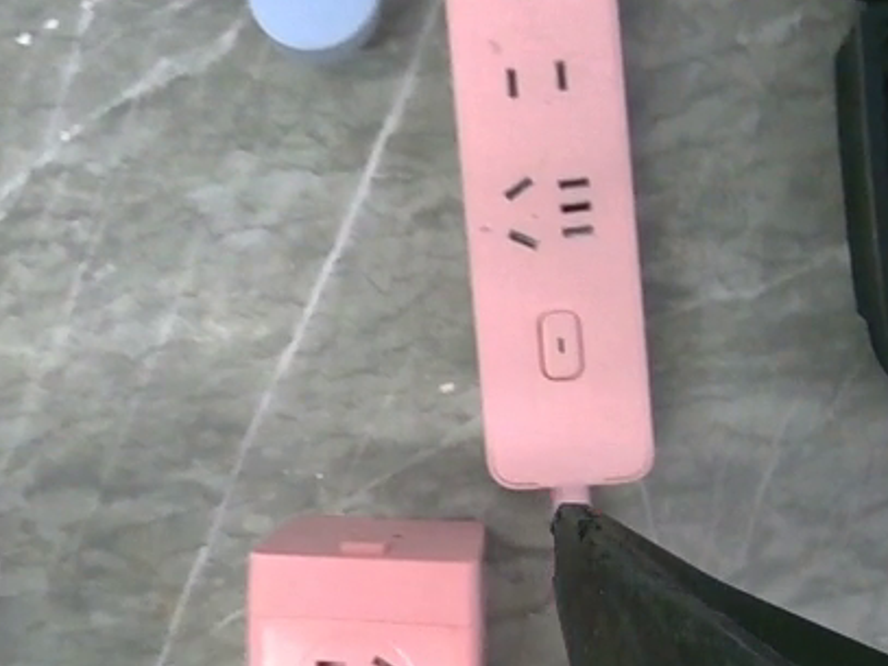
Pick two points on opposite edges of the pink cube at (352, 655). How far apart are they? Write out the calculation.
Real size ≈ 5.9 cm
Endpoints: (248, 654), (484, 658)
Apparent size = √((484 - 248)² + (658 - 654)²) = 236 px
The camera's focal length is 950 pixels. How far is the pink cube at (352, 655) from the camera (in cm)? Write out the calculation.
Distance from the camera = focal length × real size / apparent size = 950 × 5.9 / 236 = 23.8 cm
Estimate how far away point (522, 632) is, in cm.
28.7
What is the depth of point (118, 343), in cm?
31.0
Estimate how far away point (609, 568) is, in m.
0.119
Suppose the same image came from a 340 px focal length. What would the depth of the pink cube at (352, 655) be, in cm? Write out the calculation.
Distance from the camera = focal length × real size / apparent size = 340 × 5.9 / 236 = 8.5 cm
